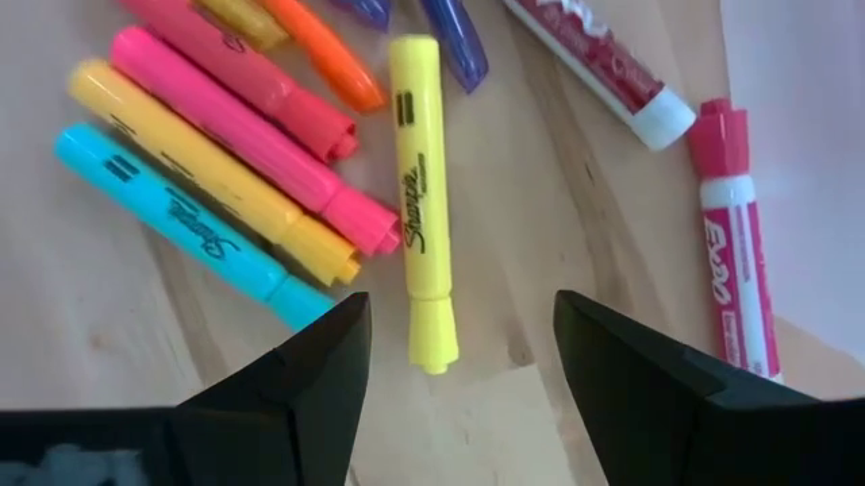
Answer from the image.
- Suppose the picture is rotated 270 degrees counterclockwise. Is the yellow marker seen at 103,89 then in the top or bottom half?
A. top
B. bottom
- A
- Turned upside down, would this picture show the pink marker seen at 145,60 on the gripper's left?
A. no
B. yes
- A
